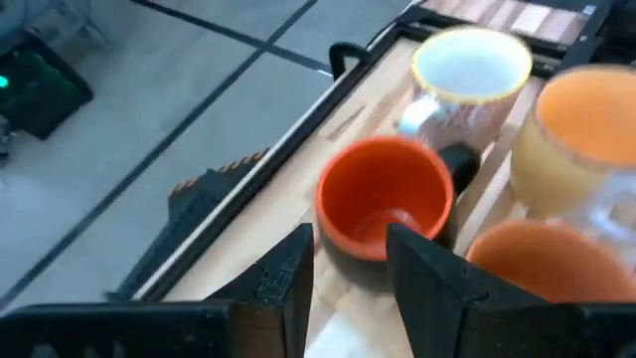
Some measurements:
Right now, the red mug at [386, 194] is 14 cm from the gripper tips.
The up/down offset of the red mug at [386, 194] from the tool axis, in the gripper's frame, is 4 cm down.
